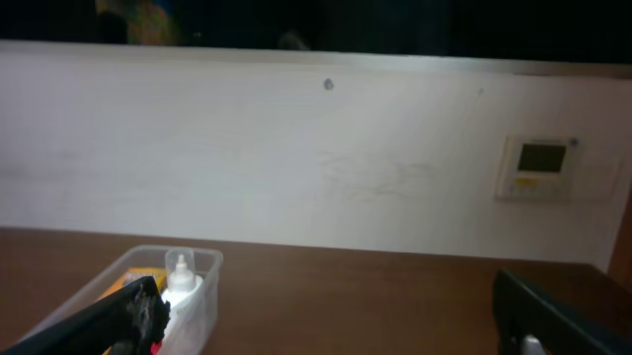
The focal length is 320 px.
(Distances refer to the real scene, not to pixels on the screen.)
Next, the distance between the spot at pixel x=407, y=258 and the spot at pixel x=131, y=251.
Looks like 49.3 cm.
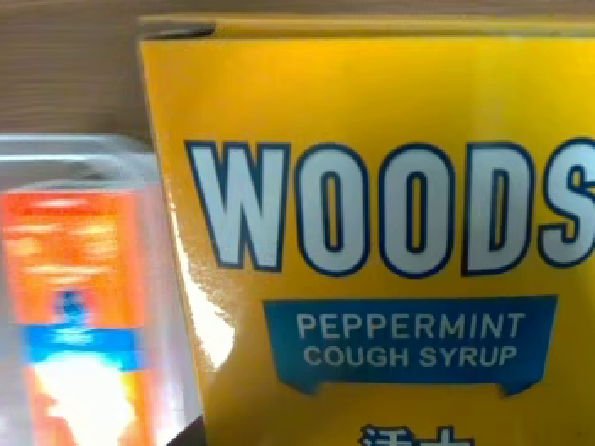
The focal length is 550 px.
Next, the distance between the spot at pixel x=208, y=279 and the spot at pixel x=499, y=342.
Looks like 3.4 cm.
